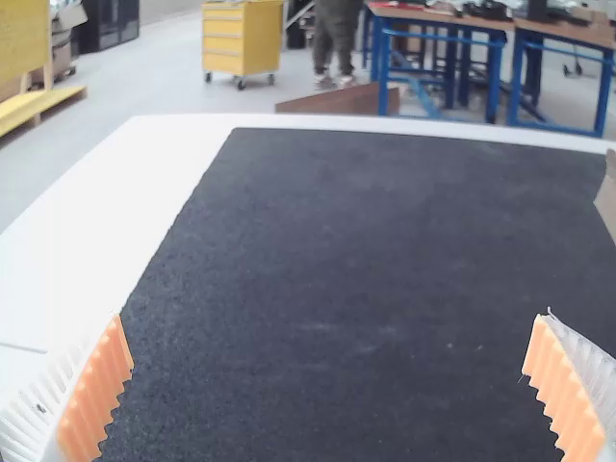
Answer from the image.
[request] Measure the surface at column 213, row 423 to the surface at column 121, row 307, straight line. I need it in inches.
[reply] About 7 in
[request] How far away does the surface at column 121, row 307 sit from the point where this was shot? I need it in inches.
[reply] About 18 in
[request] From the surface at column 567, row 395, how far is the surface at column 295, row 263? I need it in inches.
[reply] About 17 in
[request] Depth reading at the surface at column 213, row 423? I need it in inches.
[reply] About 13 in
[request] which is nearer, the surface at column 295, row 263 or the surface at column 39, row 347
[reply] The surface at column 39, row 347
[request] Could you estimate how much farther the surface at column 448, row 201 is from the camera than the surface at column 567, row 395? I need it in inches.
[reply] About 23 in
